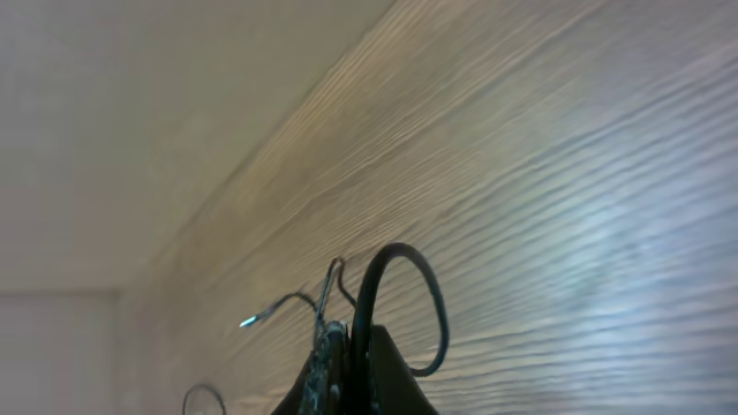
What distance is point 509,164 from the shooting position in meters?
0.32

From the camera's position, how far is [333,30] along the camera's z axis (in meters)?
0.46

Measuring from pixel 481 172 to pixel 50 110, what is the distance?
1.701 feet

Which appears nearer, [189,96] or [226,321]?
[189,96]

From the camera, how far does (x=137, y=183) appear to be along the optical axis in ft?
2.12

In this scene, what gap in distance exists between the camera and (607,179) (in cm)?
27.2

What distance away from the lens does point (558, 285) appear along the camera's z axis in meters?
0.29

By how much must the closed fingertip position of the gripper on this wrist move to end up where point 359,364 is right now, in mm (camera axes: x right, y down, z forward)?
(-1, -2, -18)

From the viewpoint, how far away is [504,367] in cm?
30.9

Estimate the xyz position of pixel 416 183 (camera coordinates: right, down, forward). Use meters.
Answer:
(0.053, -0.023, 0.390)

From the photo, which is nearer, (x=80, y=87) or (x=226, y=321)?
(x=80, y=87)

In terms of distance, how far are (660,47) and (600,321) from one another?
0.20m

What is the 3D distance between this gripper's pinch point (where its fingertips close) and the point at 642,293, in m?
0.24

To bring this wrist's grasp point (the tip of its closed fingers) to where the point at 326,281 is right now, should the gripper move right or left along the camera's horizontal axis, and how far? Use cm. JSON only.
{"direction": "left", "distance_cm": 4.9}

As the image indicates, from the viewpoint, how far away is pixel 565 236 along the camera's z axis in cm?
28.7

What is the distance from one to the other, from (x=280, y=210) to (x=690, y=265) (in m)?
0.47

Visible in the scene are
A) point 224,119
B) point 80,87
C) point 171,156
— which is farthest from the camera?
point 171,156

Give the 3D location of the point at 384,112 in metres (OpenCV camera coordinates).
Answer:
(0.022, -0.108, 0.432)

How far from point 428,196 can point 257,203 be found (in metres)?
0.33

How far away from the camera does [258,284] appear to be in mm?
582

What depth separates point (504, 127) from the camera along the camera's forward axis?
331 mm

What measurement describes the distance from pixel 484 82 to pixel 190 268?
2.226 ft

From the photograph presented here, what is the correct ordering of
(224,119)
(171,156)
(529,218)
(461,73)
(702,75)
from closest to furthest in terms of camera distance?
(702,75), (529,218), (461,73), (224,119), (171,156)

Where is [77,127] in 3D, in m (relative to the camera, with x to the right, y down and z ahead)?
(-0.385, -0.105, 0.495)

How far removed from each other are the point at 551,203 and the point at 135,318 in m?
1.07

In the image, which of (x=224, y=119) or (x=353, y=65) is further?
(x=224, y=119)

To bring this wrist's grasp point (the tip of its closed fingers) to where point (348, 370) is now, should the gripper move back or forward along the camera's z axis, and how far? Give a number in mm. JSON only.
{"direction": "back", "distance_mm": 23}
